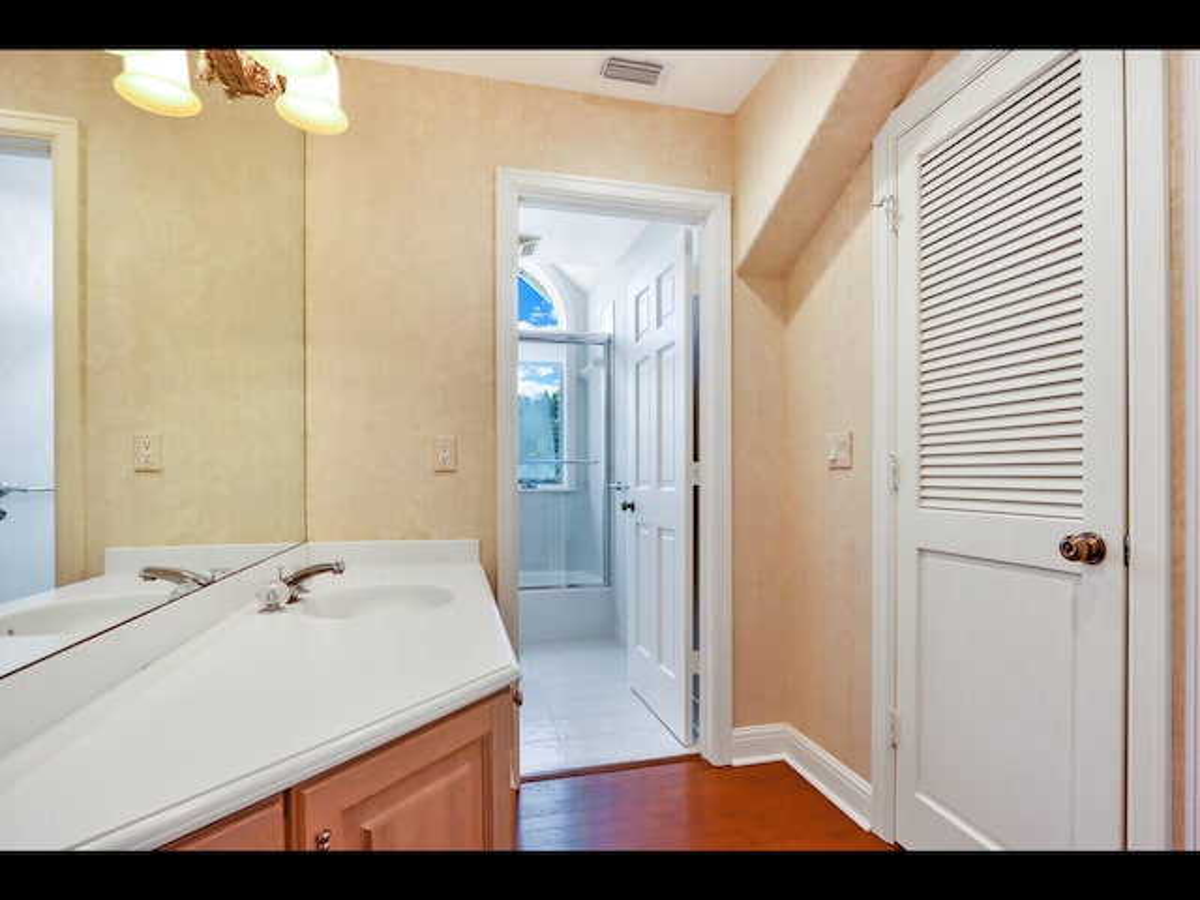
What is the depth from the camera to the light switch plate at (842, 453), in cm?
193.2
